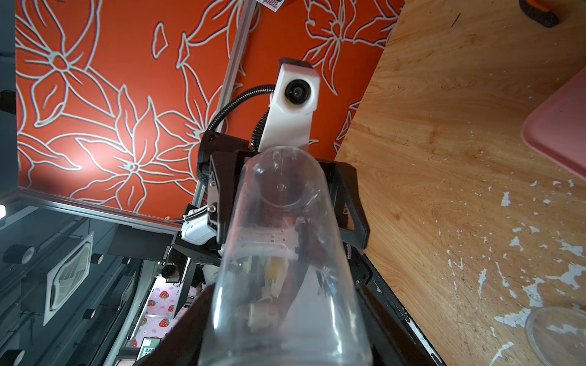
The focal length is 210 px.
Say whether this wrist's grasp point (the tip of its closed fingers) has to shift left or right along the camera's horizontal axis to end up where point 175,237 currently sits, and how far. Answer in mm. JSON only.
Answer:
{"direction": "left", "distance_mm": 249}

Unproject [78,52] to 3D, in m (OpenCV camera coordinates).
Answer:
(-0.548, -0.310, 0.538)

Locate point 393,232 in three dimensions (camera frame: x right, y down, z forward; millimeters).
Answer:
(228, 108, 437)

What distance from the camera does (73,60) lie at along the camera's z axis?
54.2 cm

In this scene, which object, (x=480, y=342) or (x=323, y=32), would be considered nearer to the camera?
(x=480, y=342)

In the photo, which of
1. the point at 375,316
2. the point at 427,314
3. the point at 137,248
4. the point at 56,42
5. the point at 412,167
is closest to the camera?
the point at 375,316

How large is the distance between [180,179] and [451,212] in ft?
2.451

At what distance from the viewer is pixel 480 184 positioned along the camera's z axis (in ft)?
1.039

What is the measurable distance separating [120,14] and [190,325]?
0.750 metres

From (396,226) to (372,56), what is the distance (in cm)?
54.8

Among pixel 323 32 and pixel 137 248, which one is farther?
pixel 137 248

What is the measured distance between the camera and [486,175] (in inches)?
12.31

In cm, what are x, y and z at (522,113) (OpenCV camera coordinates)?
(33.8, -8.7, 29.4)

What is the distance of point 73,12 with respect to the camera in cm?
50.9

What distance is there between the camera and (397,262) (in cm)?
41.0

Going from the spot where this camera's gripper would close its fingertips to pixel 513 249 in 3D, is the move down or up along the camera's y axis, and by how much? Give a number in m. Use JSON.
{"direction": "down", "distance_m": 0.035}

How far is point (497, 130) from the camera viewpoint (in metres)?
0.315

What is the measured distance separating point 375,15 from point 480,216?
63.9 cm

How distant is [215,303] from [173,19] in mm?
710

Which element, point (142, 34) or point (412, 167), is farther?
point (142, 34)

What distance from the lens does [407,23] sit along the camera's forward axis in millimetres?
577

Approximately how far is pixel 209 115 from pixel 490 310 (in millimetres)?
736

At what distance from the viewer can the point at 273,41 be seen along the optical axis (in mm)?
622

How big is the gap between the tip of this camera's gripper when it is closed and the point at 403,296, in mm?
390

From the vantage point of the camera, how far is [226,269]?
8.3 centimetres

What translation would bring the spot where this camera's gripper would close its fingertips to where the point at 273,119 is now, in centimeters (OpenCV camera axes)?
(-1.4, -10.4, 10.3)

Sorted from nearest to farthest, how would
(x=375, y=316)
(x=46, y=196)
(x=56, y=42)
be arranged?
1. (x=375, y=316)
2. (x=56, y=42)
3. (x=46, y=196)
